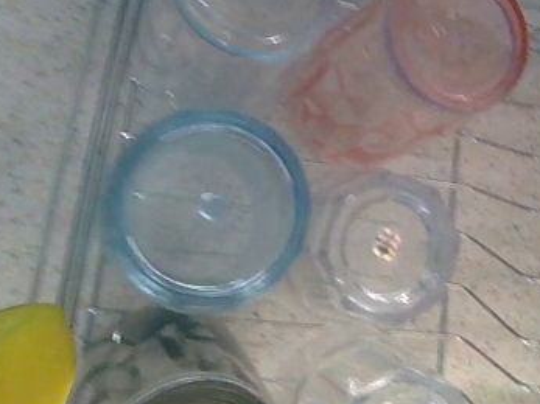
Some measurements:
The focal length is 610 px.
I want to know the distance between the gripper fingertips and the dish rack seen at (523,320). Give it in cm. 34.5
